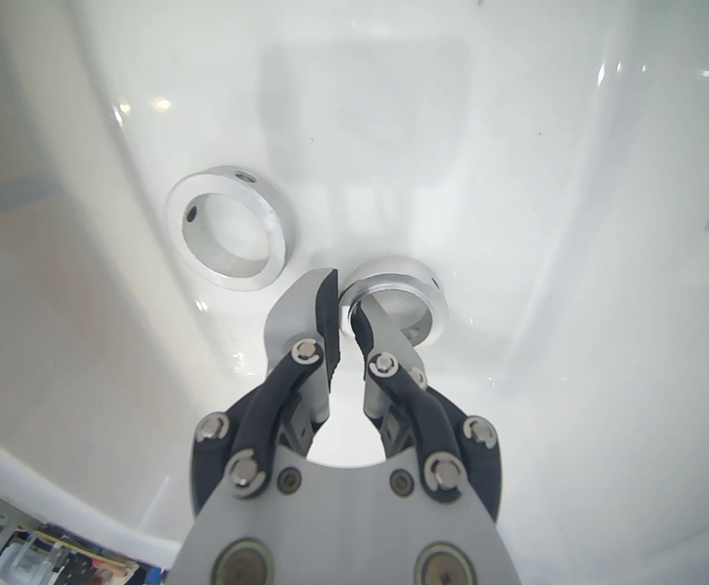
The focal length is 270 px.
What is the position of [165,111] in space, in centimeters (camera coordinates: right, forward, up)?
(-6.7, 9.3, 6.9)

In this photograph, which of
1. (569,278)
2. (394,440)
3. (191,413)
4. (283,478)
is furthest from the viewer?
(191,413)

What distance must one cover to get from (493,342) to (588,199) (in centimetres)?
7.4

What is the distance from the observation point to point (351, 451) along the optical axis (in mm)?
224

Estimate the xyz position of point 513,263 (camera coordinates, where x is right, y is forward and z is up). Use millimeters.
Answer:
(71, 110, 14)

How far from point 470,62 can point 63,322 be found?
7.74 inches

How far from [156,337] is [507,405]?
0.741ft

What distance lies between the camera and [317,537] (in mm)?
51

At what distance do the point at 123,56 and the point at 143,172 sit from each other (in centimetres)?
4.0

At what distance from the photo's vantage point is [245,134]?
0.311ft

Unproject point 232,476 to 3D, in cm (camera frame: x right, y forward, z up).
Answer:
(-2.6, 5.8, -4.0)

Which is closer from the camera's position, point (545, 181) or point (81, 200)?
point (545, 181)

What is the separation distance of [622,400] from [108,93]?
29.8cm

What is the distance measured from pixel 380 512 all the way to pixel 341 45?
12.5 cm

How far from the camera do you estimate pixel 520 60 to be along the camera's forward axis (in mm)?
73

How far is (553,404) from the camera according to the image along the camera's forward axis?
0.498 ft

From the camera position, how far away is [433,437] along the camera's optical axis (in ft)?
0.220

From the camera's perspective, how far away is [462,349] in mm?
140

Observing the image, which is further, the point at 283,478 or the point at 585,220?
the point at 585,220

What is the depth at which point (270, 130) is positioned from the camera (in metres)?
0.093

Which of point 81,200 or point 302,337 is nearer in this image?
point 302,337

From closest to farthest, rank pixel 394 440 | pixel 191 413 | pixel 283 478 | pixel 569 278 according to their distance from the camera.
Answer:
pixel 283 478, pixel 394 440, pixel 569 278, pixel 191 413

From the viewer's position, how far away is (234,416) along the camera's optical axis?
0.248ft
